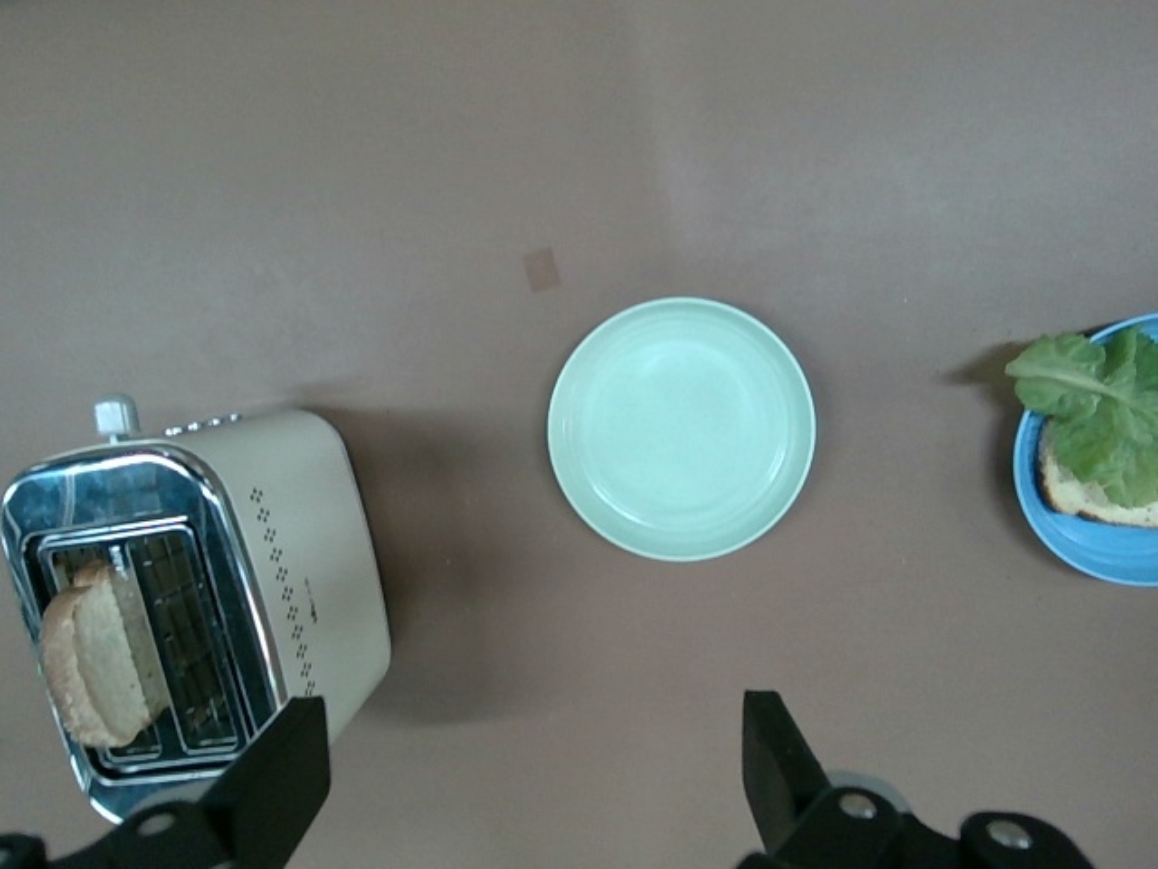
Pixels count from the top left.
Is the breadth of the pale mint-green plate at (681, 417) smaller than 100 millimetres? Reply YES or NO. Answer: NO
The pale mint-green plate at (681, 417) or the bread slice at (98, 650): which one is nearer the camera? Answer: the bread slice
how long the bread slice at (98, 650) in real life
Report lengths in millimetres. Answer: 102 millimetres
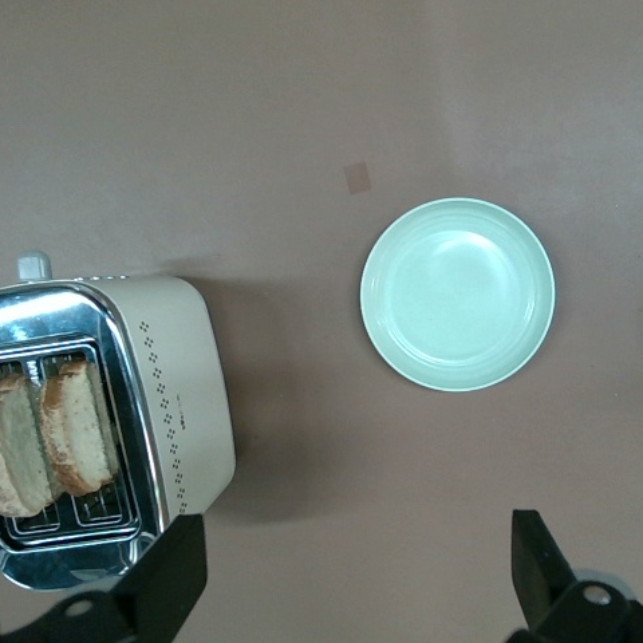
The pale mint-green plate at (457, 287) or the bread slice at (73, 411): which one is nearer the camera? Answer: the bread slice
